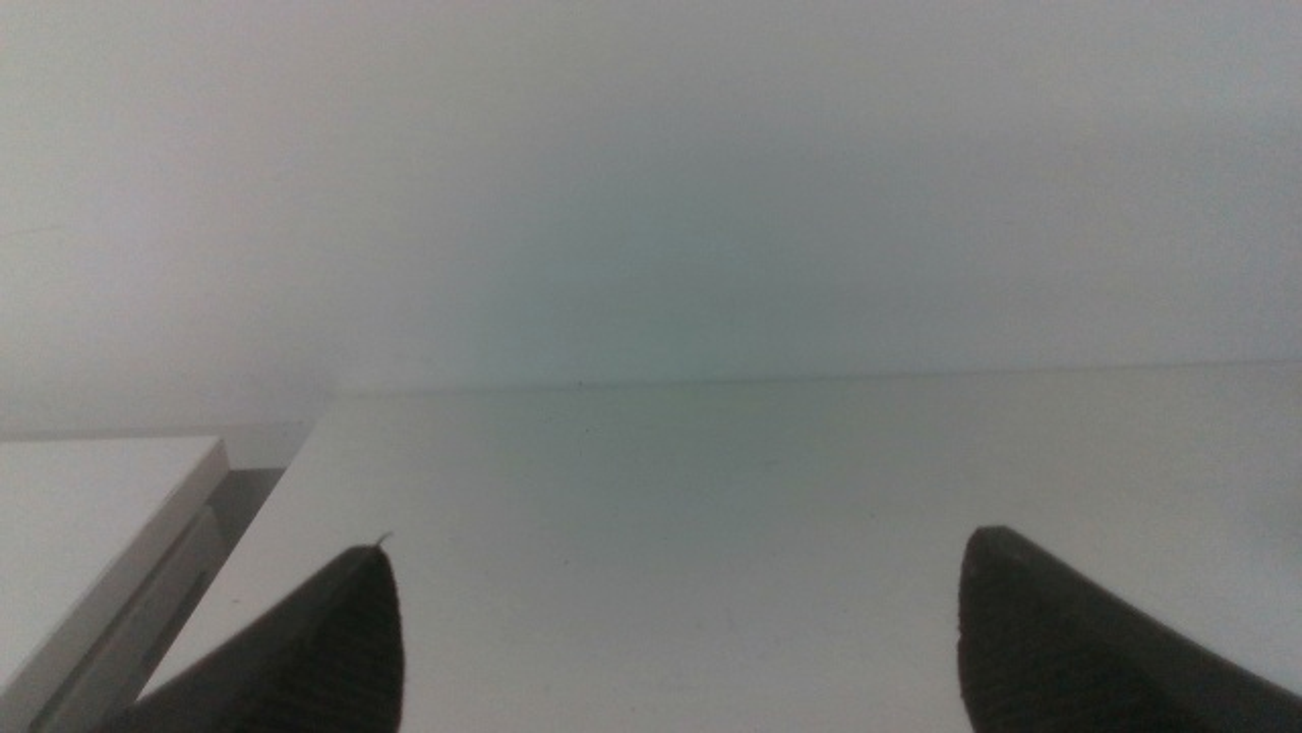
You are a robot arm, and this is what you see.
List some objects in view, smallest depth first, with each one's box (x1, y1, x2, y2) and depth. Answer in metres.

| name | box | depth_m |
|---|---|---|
| white cabinet | [151, 364, 1302, 733] | 0.465 |
| white cabinet | [0, 438, 228, 731] | 0.491 |

